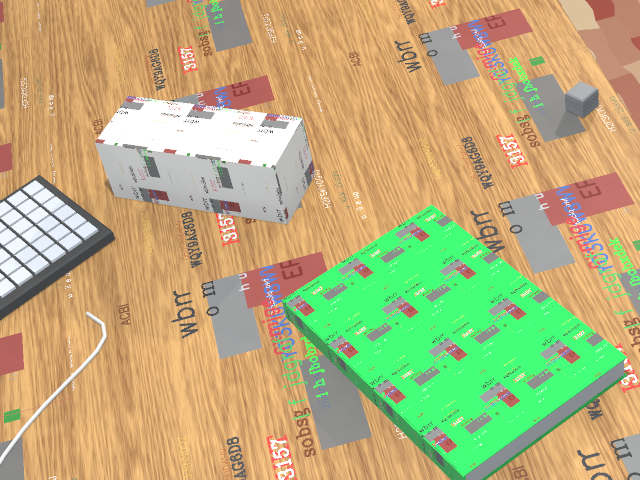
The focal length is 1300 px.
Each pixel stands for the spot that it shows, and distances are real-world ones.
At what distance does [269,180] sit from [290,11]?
0.35 m

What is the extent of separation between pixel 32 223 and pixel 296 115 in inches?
11.31

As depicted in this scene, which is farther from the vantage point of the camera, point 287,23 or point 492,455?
point 287,23

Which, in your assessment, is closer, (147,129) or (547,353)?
(547,353)

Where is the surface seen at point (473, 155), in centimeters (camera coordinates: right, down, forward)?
(14.7, -8.1, 124.5)

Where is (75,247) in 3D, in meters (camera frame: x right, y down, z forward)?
(-0.230, 0.007, 1.224)

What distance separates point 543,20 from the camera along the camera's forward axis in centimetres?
137.6

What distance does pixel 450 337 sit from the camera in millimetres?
1058

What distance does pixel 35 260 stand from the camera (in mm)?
1216

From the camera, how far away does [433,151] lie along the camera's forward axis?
1.26 metres

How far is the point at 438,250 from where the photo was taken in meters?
1.13

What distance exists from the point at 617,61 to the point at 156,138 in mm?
1305

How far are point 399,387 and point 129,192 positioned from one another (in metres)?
0.39

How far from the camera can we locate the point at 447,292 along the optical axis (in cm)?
109.4

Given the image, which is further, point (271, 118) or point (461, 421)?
point (271, 118)

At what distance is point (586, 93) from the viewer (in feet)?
4.09

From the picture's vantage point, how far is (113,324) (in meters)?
1.17
